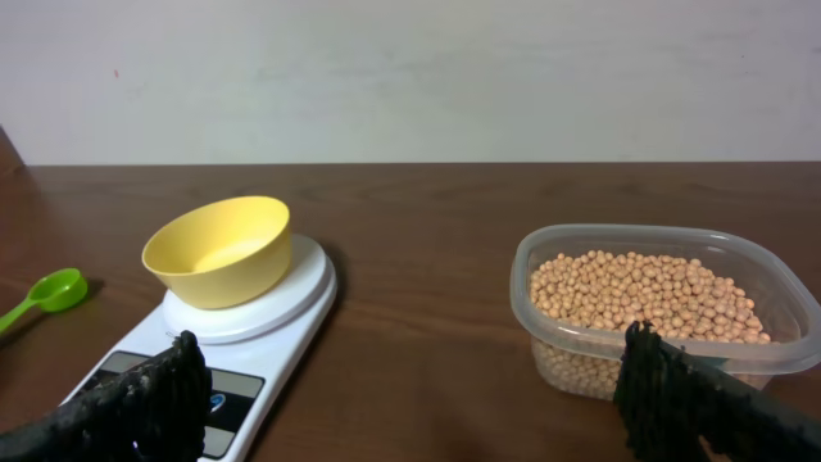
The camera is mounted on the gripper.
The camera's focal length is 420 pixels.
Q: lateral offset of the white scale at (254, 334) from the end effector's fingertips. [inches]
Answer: left: 4.5 inches
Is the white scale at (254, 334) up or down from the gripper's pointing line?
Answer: down
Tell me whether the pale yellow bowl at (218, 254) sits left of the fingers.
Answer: yes
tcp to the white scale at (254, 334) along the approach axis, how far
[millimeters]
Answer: 174 millimeters
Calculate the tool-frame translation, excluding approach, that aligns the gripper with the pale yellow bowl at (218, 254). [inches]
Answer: left: 6.9 inches and down: 4.3 inches
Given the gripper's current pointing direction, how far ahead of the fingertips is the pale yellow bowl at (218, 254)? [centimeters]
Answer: 26.4 centimeters
